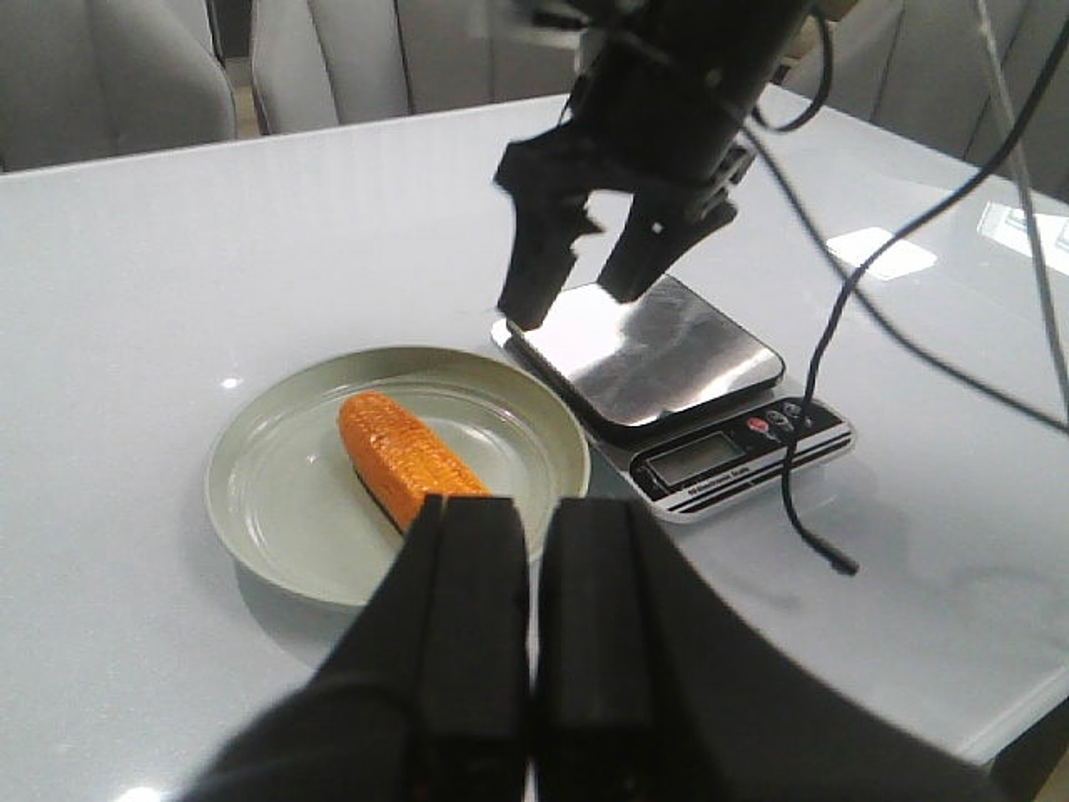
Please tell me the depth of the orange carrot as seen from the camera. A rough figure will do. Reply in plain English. The orange carrot sits about 0.41 meters away.
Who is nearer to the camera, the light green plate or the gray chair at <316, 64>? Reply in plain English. The light green plate is nearer the lens.
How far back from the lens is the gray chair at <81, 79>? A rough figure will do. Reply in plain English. Somewhere near 0.98 meters.
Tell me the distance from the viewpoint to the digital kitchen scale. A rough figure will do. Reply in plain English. The depth is 0.47 meters.
